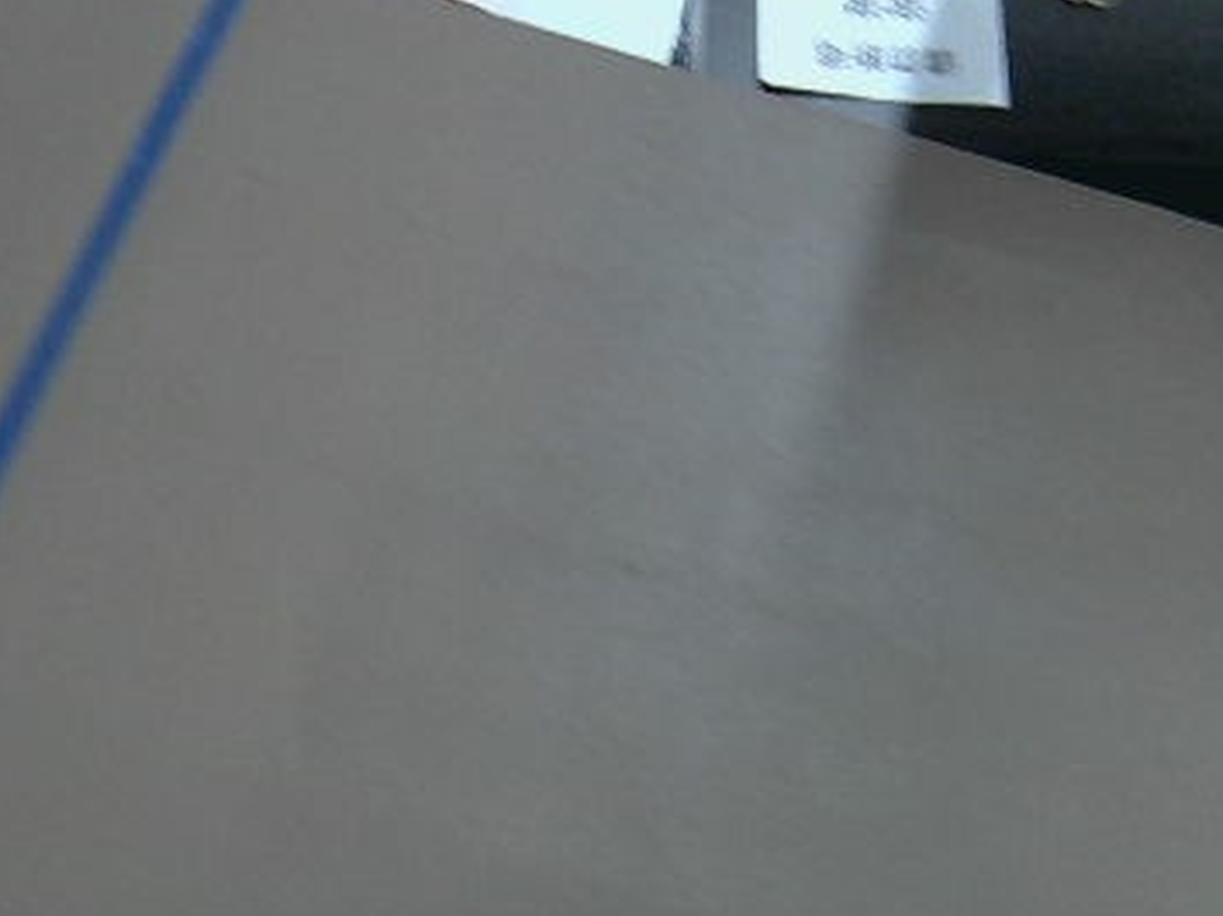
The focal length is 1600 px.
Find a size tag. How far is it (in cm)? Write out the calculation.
Location: (837, 36)
Edges: (758, 29), (1002, 46)
Apparent size = √((1002 − 758)² + (46 − 29)²) = 245 px
Actual size ≈ 7.8 cm
Depth = focal length × actual size ÷ apparent size = 1600 × 7.8 ÷ 245 = 50.9 cm
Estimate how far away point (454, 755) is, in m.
0.41
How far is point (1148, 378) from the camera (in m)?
0.45
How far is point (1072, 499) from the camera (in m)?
0.43
